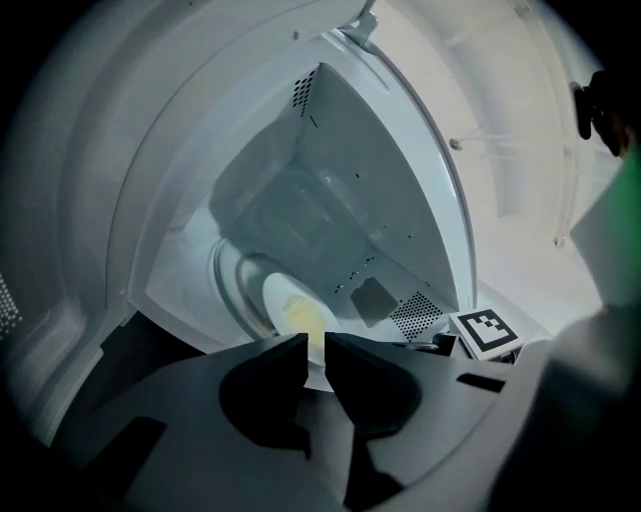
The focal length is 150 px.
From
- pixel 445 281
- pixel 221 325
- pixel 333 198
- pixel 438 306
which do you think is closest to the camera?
pixel 221 325

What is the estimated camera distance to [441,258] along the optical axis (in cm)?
12.2

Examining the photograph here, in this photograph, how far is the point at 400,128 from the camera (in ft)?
0.205

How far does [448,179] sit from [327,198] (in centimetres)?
25.2

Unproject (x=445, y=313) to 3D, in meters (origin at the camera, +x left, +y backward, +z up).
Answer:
(-0.178, -0.172, -0.076)

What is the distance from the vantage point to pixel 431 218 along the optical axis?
0.310ft

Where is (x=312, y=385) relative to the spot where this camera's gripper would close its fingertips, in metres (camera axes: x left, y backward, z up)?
(0.016, -0.055, -0.111)

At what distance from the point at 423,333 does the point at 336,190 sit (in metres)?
0.290

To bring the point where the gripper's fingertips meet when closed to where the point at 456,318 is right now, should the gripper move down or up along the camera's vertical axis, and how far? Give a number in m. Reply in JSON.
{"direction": "down", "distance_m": 0.030}

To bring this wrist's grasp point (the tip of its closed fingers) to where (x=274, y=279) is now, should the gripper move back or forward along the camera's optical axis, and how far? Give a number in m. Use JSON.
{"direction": "forward", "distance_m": 0.110}

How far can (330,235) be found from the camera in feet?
1.130

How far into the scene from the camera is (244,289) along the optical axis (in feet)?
0.541

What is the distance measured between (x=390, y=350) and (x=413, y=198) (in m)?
0.104

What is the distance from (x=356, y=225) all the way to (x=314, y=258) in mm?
124

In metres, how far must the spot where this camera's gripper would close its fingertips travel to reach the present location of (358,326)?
0.187

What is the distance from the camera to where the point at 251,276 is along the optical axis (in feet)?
0.640

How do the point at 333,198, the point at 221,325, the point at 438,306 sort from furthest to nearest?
the point at 333,198 → the point at 438,306 → the point at 221,325

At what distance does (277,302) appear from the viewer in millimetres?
188

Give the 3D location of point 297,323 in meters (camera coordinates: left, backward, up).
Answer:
(0.028, -0.187, -0.083)

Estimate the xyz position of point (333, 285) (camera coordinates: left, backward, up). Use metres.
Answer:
(-0.035, -0.392, -0.067)

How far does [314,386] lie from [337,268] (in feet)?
0.869

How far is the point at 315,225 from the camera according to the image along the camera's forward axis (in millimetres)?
329

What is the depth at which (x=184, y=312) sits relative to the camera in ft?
0.300

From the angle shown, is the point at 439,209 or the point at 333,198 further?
the point at 333,198

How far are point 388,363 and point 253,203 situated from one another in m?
0.312

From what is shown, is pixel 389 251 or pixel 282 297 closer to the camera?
pixel 282 297

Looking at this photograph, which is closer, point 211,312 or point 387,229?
point 211,312
